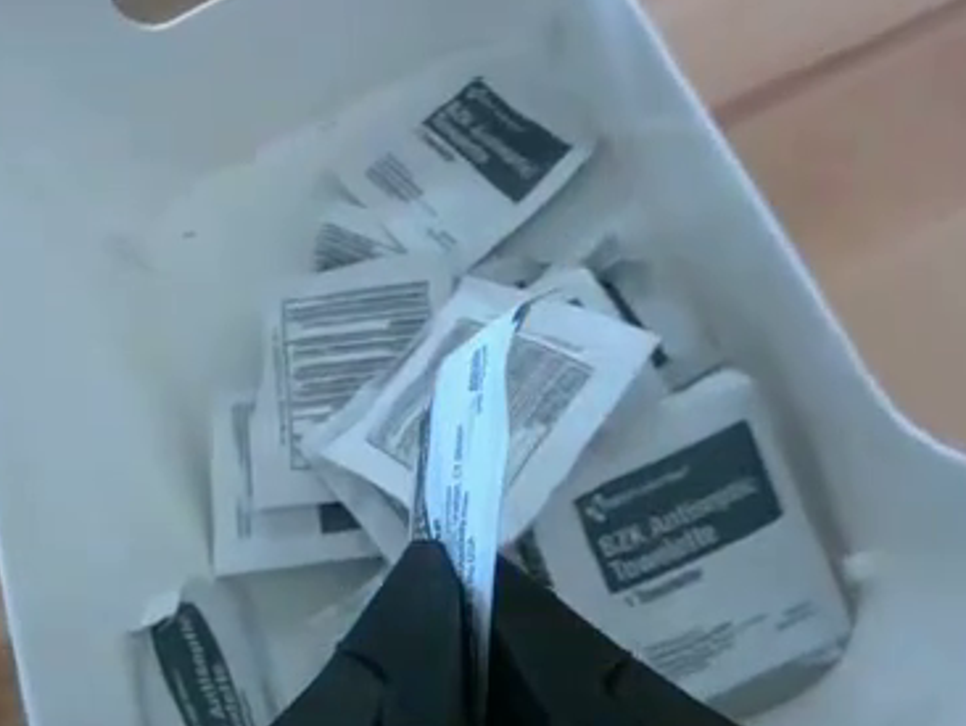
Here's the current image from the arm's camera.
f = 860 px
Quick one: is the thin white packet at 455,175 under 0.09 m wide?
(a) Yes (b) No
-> (a) Yes
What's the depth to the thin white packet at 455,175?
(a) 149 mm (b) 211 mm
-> (b) 211 mm
